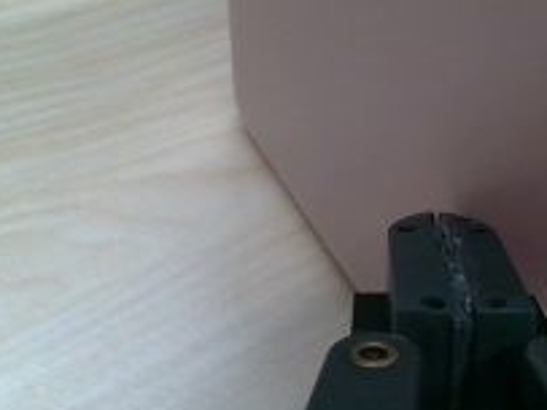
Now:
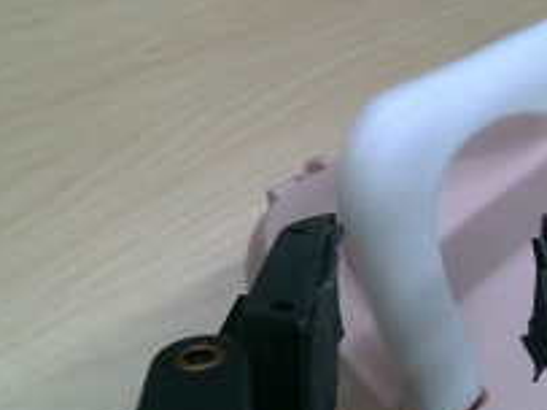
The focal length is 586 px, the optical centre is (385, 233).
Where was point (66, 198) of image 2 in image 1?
out of view
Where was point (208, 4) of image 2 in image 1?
out of view
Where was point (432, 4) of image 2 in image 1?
out of view
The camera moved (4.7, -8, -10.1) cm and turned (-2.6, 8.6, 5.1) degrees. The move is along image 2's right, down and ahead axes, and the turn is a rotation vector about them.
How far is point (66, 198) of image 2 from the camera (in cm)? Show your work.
Same point in image 1: out of view, so can't triangulate
Depth ~ 31.6 cm
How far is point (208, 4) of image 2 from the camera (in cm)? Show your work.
Same point in image 1: out of view, so can't triangulate
Depth ~ 43.5 cm
